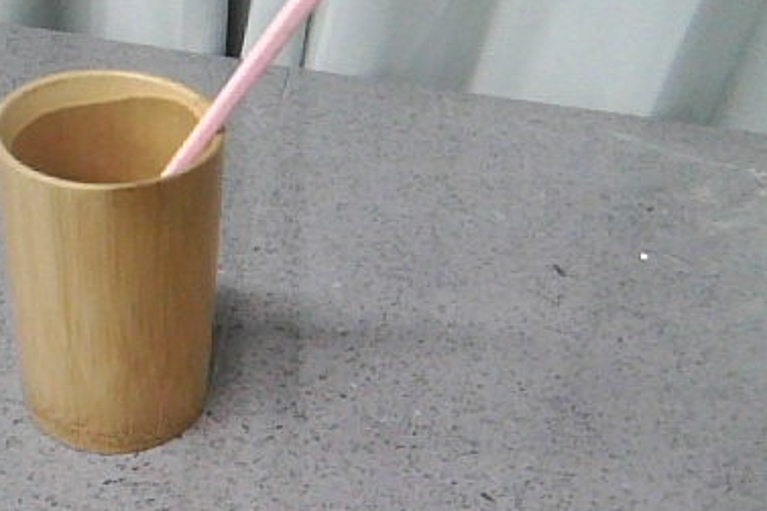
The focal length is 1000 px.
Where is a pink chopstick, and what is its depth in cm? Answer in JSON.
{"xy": [289, 25], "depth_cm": 31.0}
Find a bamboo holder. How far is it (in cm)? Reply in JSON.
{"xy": [112, 243], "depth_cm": 33.6}
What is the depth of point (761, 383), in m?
0.485
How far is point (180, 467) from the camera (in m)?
0.408
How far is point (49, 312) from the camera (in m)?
0.363
